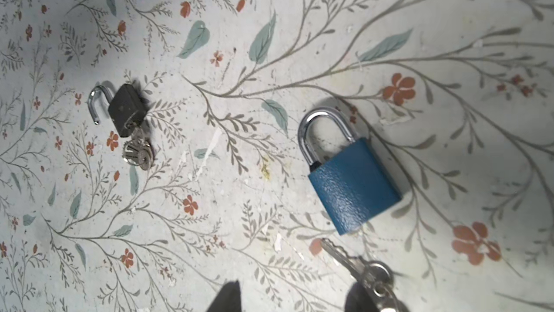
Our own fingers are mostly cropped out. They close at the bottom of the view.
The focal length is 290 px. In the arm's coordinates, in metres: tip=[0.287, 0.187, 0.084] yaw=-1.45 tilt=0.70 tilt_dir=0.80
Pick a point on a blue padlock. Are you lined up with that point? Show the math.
Blue padlock: at (357, 191)
Spot straight below the gripper: (354, 238)
Gap right in the image ≈ 0.006 m
Gap up in the image ≈ 0.025 m
Image right, in the arm's axes = (cos(yaw), sin(yaw)) = (cos(-1.45), sin(-1.45)) = (0.121, -0.993)
Image up, in the arm's axes = (-sin(yaw), cos(yaw)) = (0.993, 0.121)
Move = gap right × image right + gap up × image up = 0.006 × (0.121, -0.993) + 0.025 × (0.993, 0.121) = (0.026, -0.003) m
Target = tip + move = (0.287, 0.187) + (0.026, -0.003) = (0.313, 0.184) m
Length of the move = √(0.026² + (-0.003)²) = 0.026 m
Lined up (within 0.02 m)? 0.026 ≥ 0.02, so no
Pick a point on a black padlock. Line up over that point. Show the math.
Black padlock: at (127, 110)
Spot straight below the gripper: (354, 238)
Gap right in the image ≈ -0.178 m
Gap up in the image ≈ 0.075 m
Image right, in the arm's axes = (cos(yaw), sin(yaw)) = (cos(-1.45), sin(-1.45)) = (0.121, -0.993)
Image up, in the arm's axes = (-sin(yaw), cos(yaw)) = (0.993, 0.121)
Move = gap right × image right + gap up × image up = -0.178 × (0.121, -0.993) + 0.075 × (0.993, 0.121) = (0.053, 0.186) m
Target = tip + move = (0.287, 0.187) + (0.053, 0.186) = (0.340, 0.373) m
Length of the move = √(0.053² + 0.186²) = 0.193 m
Already lined up (within 0.02 m)? 0.193 ≥ 0.02, so no
